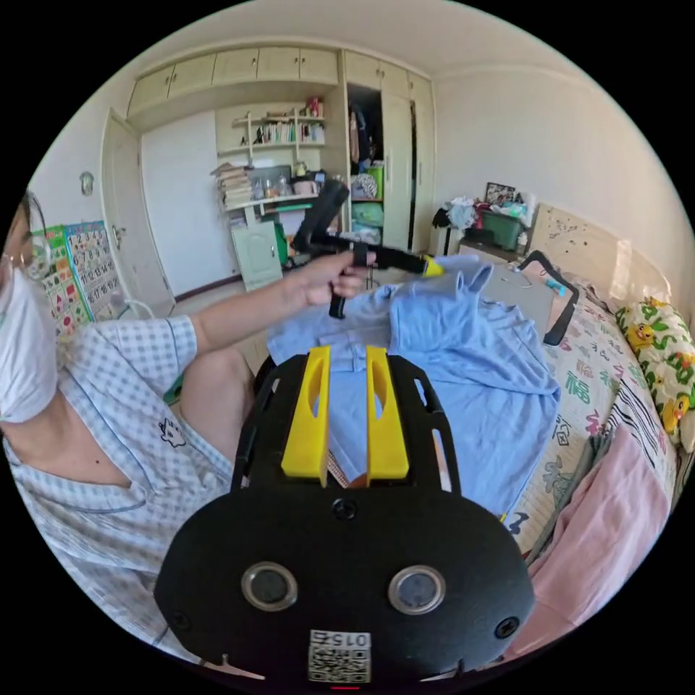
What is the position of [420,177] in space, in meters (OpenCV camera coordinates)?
(1.088, -2.607, 2.263)

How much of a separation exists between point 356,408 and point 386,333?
0.768 ft

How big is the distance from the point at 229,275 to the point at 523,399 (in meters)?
3.312

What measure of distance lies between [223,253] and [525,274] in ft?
11.317

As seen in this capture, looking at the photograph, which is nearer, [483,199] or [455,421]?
[455,421]

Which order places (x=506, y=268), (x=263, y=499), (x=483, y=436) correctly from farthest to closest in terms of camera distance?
(x=506, y=268) → (x=483, y=436) → (x=263, y=499)

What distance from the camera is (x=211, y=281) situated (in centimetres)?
248.1

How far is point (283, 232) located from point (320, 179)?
879 mm

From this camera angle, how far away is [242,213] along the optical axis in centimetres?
183.5

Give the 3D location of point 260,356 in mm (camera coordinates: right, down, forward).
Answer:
(-646, 22, 1428)

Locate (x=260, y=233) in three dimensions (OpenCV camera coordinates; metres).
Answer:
(-0.969, -1.335, 1.937)

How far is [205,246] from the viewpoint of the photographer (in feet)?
7.042

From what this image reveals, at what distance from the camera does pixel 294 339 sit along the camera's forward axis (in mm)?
540

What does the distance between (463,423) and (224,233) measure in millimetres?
3134

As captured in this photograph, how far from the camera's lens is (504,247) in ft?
5.662

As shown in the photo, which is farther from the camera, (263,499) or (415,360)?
(415,360)

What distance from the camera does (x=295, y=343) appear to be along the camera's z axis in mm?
527

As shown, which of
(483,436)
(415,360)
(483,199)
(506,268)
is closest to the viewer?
(483,436)

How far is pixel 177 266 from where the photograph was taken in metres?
2.080

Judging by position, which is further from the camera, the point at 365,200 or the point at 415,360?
the point at 365,200

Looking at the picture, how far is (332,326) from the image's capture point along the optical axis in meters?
0.585

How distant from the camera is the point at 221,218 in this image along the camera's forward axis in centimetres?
202.8

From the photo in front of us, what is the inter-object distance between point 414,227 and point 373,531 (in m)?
3.541
